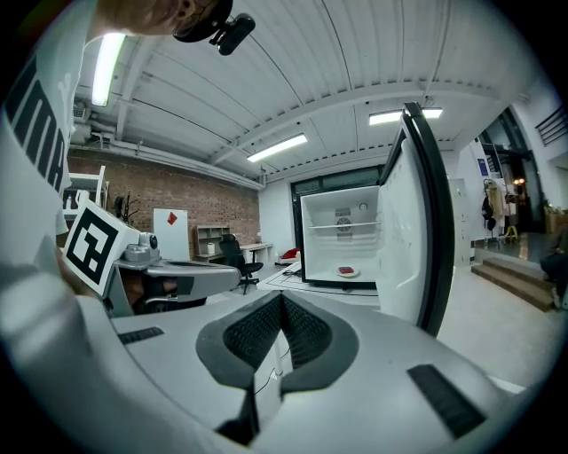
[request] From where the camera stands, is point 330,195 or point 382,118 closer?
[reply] Point 330,195.
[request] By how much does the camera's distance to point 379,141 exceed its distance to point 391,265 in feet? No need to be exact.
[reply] Around 6 feet.
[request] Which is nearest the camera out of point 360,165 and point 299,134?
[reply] Point 299,134.
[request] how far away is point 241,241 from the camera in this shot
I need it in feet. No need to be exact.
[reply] Around 12 feet.
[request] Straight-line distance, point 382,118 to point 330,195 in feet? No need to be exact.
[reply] Around 6 feet.
